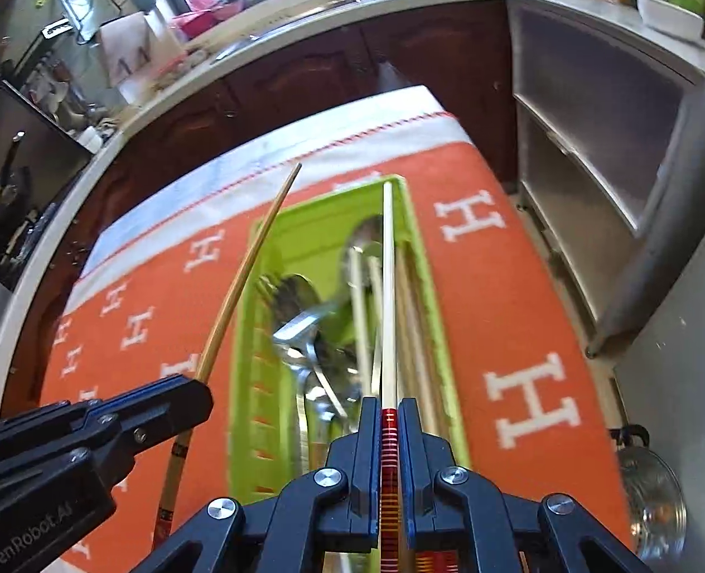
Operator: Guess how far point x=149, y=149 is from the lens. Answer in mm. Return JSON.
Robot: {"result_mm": 844}
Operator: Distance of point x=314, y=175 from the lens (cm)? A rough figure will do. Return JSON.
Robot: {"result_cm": 35}
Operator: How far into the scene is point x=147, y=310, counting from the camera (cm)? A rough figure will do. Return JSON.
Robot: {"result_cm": 33}
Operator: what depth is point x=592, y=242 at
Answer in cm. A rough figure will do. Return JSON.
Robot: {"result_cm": 62}
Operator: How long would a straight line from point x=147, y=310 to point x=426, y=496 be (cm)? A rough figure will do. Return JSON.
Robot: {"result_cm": 36}
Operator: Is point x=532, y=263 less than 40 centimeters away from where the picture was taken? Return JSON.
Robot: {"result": true}
